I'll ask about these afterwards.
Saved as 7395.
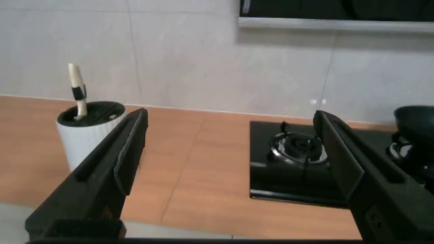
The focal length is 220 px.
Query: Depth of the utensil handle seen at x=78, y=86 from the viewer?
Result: ~47.0 cm
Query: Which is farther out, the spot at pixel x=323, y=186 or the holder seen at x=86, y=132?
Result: the spot at pixel x=323, y=186
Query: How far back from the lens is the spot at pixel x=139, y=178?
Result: ~59.2 cm
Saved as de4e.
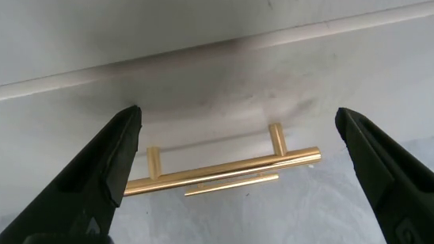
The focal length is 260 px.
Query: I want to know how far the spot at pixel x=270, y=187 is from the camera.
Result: ~62.6 cm
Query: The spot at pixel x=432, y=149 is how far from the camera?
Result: ~61.5 cm
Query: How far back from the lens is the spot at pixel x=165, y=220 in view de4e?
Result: ~62.9 cm
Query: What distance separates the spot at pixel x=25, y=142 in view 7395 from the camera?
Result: ~73.5 cm
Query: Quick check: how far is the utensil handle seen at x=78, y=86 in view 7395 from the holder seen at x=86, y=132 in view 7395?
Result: ~10.4 cm
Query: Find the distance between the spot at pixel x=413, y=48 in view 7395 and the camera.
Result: ~77.6 cm
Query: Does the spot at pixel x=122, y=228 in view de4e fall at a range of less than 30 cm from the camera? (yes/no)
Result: no
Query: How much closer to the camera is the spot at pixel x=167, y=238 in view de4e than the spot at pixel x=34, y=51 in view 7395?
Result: 39.4 cm
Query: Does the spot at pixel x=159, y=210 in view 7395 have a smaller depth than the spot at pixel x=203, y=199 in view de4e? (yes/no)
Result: yes
